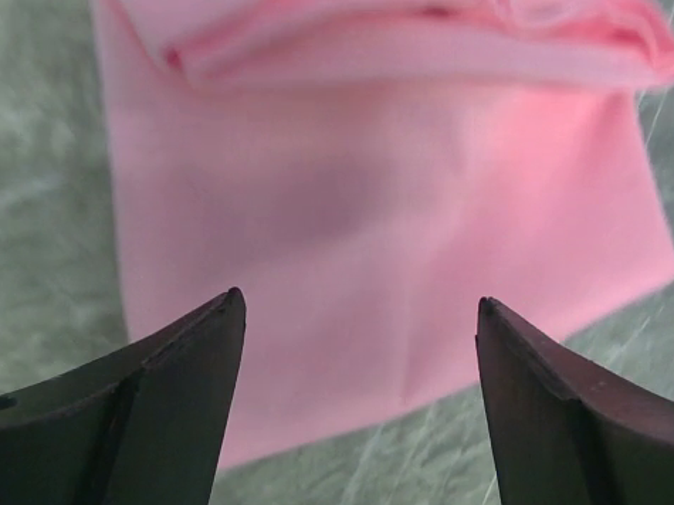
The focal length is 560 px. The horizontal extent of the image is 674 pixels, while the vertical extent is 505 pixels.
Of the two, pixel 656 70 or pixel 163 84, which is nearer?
pixel 163 84

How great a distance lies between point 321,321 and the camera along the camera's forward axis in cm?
22.3

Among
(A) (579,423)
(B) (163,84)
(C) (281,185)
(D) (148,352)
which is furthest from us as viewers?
(C) (281,185)

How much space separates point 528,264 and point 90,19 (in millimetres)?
189

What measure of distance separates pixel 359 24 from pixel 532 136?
4.84 inches

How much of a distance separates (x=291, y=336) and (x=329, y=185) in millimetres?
61

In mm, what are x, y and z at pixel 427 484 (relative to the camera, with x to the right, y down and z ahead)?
(50, 127, 301)

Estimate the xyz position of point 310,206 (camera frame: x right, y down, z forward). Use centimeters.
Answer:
(-1.0, -1.7, 20.9)

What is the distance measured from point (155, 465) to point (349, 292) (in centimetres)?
13.5

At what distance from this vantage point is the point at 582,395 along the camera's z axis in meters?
0.081

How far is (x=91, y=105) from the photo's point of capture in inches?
6.84

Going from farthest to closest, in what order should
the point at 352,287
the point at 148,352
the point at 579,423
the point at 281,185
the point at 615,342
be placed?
the point at 615,342 → the point at 352,287 → the point at 281,185 → the point at 148,352 → the point at 579,423

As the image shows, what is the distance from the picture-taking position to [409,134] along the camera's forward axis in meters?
0.216

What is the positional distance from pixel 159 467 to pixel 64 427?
0.033m

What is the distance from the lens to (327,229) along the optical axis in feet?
0.704

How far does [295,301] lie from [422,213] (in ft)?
0.208

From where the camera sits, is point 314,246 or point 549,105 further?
point 549,105

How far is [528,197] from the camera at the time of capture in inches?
9.60

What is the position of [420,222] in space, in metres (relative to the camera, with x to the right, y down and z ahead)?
(0.035, -0.013, 0.231)

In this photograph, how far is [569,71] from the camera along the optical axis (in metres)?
0.191

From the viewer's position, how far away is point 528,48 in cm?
18.1

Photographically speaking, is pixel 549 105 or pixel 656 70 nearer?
pixel 656 70

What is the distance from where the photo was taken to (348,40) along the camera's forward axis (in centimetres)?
15.2
